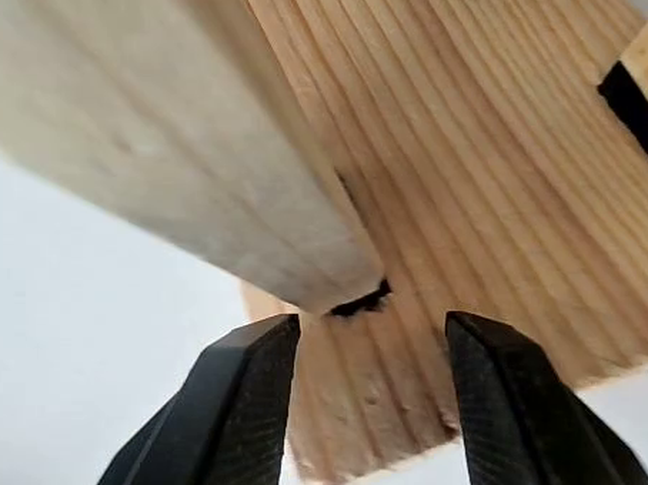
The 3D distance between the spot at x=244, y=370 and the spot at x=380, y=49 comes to thirteen centimetres.
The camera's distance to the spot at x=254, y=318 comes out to twelve centimetres.
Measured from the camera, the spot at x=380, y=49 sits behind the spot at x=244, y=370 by nine centimetres.
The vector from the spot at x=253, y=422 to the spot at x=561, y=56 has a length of fifteen centimetres.
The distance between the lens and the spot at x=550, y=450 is five centimetres.
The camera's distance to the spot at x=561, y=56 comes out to fifteen centimetres.
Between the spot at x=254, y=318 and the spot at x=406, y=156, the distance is seven centimetres.
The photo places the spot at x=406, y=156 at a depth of thirteen centimetres.
